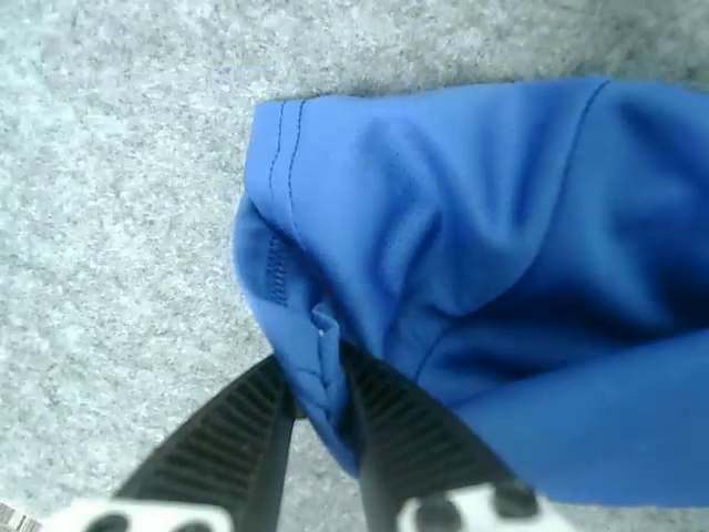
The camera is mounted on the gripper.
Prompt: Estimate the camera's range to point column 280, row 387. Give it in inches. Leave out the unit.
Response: 4

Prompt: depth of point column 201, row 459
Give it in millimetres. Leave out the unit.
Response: 89

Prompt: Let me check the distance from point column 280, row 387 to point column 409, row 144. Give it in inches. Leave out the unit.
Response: 3

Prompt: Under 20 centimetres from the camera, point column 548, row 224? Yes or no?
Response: yes

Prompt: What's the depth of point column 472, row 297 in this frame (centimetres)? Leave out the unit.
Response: 15

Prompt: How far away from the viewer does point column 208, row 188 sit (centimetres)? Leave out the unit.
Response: 16

